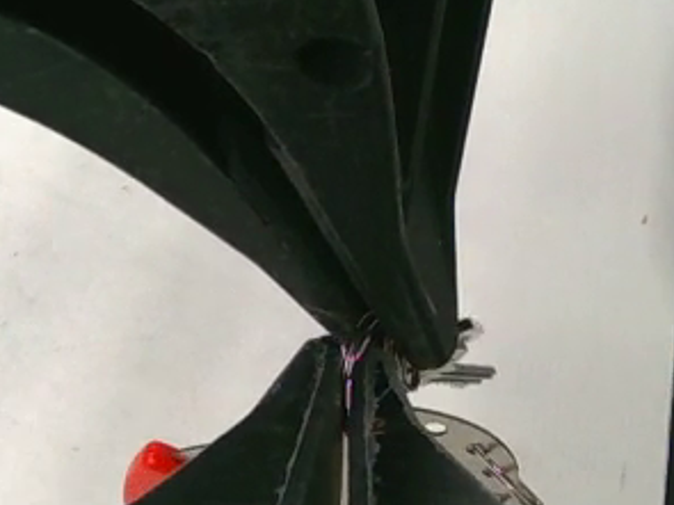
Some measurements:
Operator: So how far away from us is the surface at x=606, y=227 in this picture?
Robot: About 16.6 inches.
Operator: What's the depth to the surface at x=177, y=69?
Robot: About 4.2 inches.
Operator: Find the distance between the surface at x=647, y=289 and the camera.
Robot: About 15.6 inches.
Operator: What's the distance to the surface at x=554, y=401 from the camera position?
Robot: About 14.4 inches.
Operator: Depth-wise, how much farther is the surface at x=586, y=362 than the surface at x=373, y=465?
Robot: About 11.1 inches.
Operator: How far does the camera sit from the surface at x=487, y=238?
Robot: About 16.7 inches.
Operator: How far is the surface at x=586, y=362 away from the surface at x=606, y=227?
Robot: About 3.1 inches.
